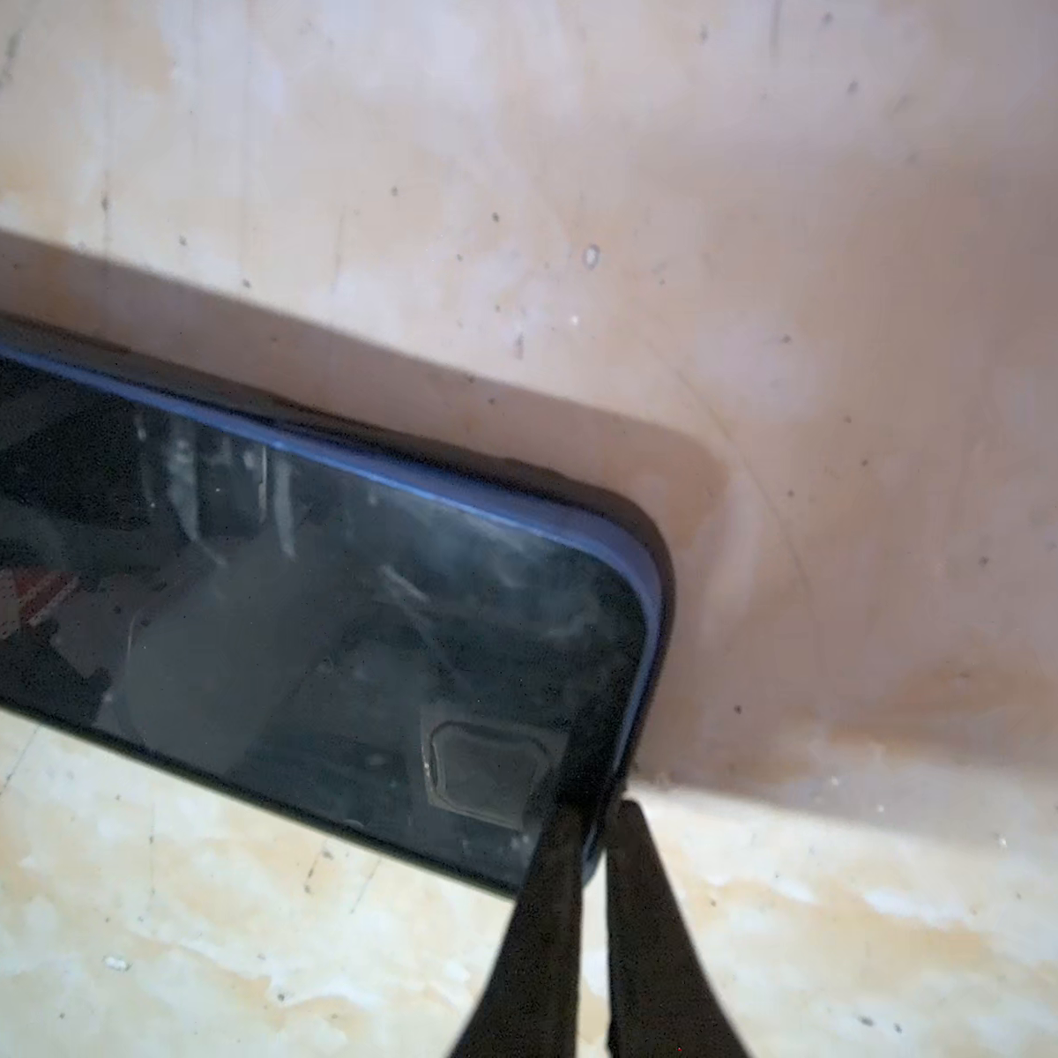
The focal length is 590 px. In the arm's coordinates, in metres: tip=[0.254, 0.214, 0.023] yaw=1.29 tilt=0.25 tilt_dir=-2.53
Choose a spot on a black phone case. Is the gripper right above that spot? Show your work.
Black phone case: at (658, 585)
Where the gripper would land: (602, 790)
Offset right in the image ~ 0.009 m
Offset up in the image ~ 0.043 m
Image right, in the arm's axes = (cos(yaw), sin(yaw)) = (cos(1.29), sin(1.29)) = (0.277, 0.961)
Image up, in the arm's axes = (-sin(yaw), cos(yaw)) = (-0.961, 0.277)
Move = offset right * image right + offset up * image up = 0.009 * (0.277, 0.961) + 0.043 * (-0.961, 0.277) = (-0.039, 0.021) m
Target = tip + move = (0.254, 0.214) + (-0.039, 0.021) = (0.215, 0.235) m
Distance to move = sqrt((-0.039)**2 + 0.021**2) = 0.044 m
Lined up (within 0.02 m)? 0.044 >= 0.02, so no
